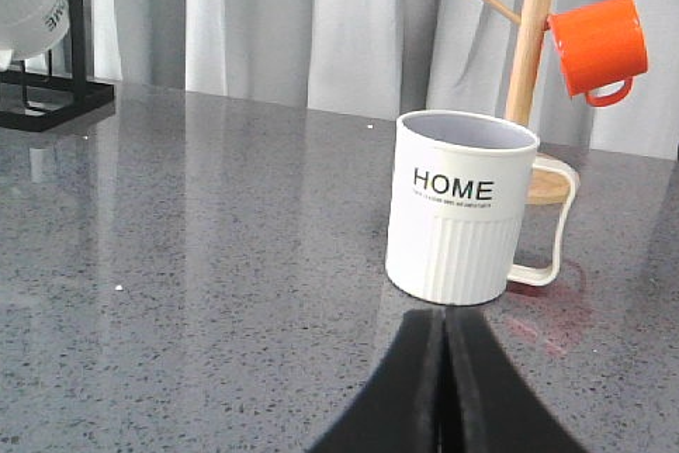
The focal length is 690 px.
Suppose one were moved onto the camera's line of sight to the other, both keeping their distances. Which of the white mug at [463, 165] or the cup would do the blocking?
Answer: The white mug.
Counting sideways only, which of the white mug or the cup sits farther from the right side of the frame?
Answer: The white mug.
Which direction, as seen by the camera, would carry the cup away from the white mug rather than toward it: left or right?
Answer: Right.
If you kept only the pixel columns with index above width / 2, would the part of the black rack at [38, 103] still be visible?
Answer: No.
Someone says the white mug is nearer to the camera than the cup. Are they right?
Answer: Yes.
